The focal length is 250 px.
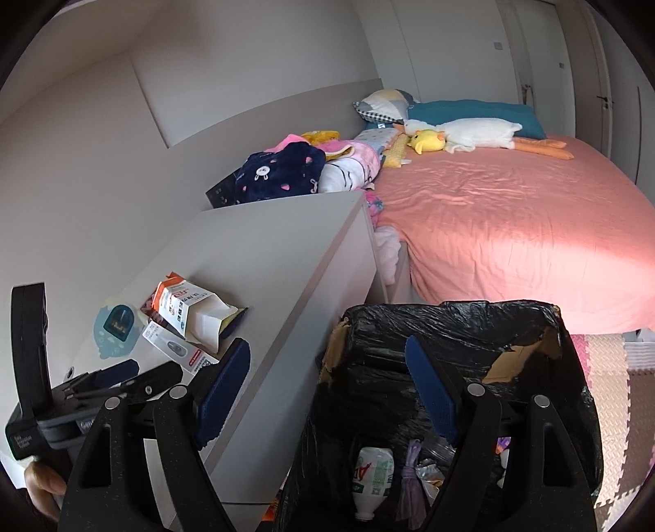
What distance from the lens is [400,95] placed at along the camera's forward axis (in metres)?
1.535

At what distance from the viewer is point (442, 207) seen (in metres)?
0.802

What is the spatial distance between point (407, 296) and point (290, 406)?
2.104ft

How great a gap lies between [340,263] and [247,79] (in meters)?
0.857

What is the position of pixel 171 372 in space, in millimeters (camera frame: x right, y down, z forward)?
(-114, 71, 148)

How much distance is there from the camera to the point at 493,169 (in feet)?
2.998

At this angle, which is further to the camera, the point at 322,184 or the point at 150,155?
the point at 322,184

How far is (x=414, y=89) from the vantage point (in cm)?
204.5

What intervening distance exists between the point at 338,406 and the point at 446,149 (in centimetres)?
139.0

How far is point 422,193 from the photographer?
0.894 metres

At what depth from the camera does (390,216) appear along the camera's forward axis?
2.690ft

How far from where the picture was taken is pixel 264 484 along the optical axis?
0.718ft

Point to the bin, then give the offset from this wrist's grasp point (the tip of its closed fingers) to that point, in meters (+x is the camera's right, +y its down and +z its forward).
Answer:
(450, 327), offset (0.163, 0.034, 0.174)

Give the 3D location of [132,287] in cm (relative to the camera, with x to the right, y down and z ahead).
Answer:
(-45.5, 2.8, 45.4)

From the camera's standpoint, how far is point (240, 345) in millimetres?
106

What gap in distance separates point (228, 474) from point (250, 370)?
116mm

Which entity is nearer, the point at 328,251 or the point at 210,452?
the point at 210,452

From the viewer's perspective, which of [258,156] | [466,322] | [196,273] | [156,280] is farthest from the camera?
[258,156]
